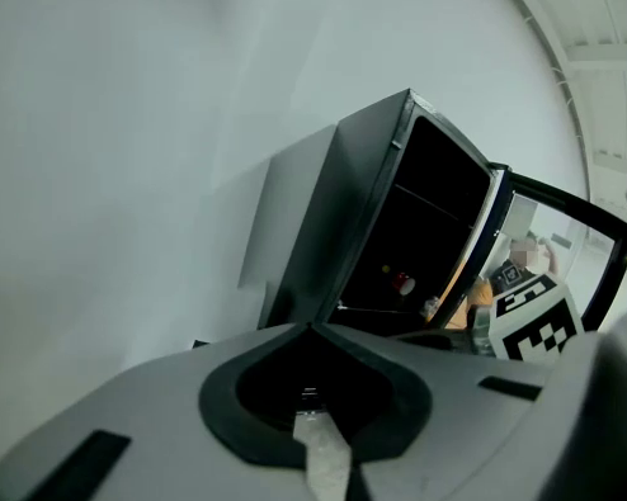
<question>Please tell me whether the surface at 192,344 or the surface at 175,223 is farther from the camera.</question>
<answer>surface at 192,344</answer>
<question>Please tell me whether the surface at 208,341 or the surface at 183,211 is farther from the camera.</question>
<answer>surface at 208,341</answer>
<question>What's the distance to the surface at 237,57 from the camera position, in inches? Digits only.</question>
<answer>13.4</answer>
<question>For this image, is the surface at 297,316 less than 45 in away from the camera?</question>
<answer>Yes.</answer>
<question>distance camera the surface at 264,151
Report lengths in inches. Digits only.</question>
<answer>19.7</answer>
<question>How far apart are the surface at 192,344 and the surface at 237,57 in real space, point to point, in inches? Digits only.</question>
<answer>40.6</answer>
